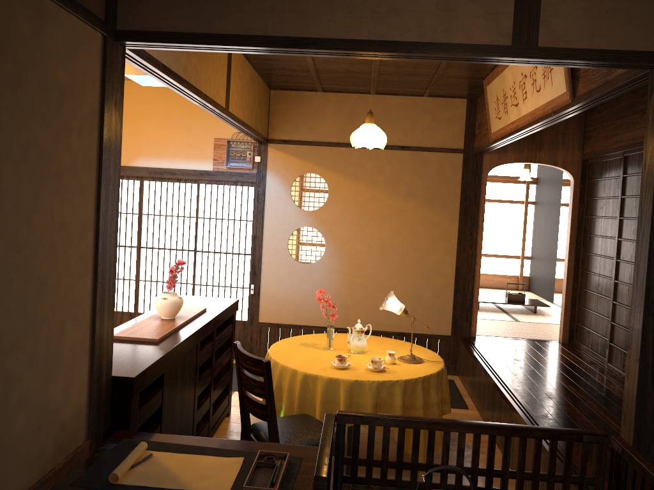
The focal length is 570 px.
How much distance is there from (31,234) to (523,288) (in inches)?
380

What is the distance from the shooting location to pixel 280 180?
6285 millimetres

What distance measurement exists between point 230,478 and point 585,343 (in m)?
4.86

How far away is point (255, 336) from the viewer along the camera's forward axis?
6.36 meters

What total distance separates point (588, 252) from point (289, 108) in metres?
3.54

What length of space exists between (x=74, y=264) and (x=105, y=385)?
63 centimetres

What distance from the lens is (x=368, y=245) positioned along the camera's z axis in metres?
6.25

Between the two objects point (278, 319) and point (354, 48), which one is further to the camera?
point (278, 319)

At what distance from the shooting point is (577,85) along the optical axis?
320 cm

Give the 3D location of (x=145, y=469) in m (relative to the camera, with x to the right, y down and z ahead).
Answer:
(-0.67, 0.90, 2.10)

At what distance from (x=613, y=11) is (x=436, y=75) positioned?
2926 millimetres

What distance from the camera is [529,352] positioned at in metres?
5.67

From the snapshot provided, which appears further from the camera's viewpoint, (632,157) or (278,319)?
(278,319)

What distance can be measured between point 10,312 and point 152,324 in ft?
5.81

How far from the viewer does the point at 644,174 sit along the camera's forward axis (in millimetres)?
2366

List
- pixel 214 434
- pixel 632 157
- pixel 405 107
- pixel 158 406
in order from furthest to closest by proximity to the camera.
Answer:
1. pixel 405 107
2. pixel 632 157
3. pixel 214 434
4. pixel 158 406

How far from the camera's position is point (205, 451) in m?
2.28

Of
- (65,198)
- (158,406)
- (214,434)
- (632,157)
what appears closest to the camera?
(65,198)

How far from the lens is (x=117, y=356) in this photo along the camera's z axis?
9.41ft

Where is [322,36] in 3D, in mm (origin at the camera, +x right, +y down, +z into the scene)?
(-17, -797, 2348)

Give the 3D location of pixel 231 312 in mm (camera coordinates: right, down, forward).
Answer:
(-756, 663, 4483)

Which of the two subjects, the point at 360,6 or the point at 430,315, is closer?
the point at 360,6

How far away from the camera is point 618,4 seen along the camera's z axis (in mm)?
2270
